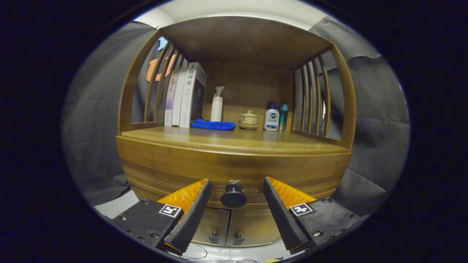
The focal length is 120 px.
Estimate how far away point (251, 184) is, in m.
0.174
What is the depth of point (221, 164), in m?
0.169
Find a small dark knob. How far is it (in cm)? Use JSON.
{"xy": [233, 197], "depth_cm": 12.8}
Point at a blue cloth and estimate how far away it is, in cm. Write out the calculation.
Location: (216, 125)
Endpoints: (192, 122), (235, 127)
Apparent size = sqrt((235 - 192)**2 + (127 - 122)**2) = 43 px
Actual size ~ 14.2 cm
Depth = focal length * actual size / apparent size = 120 * 14.2 / 43 = 39.6 cm
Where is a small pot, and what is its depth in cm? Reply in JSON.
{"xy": [249, 119], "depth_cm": 44.0}
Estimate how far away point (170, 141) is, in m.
0.171
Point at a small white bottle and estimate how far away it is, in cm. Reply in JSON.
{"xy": [272, 114], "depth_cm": 47.9}
